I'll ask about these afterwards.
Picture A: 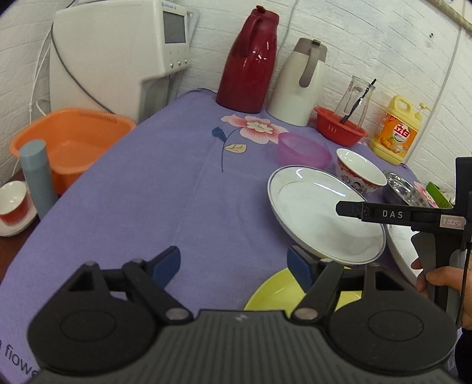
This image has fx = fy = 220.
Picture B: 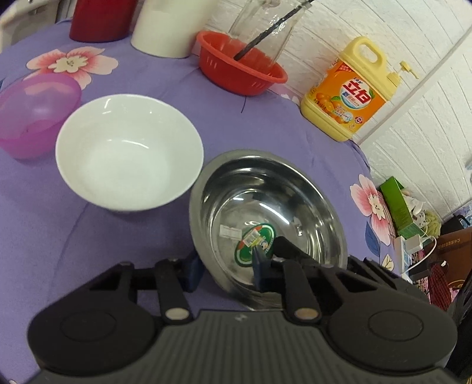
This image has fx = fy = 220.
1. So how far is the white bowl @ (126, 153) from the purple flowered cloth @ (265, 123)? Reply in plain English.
Straight line: 0.234 m.
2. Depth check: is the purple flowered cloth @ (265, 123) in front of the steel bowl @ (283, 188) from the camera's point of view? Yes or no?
No
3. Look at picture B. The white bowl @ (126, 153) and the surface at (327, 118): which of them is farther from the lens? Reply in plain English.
The farther one is the surface at (327, 118).
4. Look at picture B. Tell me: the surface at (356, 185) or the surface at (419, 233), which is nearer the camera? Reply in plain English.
I'd say the surface at (356, 185).
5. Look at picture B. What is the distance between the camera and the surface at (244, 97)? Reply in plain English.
0.364 m from the camera.
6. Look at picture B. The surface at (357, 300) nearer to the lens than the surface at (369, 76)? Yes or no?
Yes
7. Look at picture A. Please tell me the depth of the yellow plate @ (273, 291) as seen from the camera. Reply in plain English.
About 0.177 m from the camera.
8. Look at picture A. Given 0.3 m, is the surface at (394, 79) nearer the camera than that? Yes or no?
No
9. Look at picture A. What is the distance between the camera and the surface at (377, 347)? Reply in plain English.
That's 0.039 m.
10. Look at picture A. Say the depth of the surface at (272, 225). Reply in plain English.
Depth: 0.251 m.
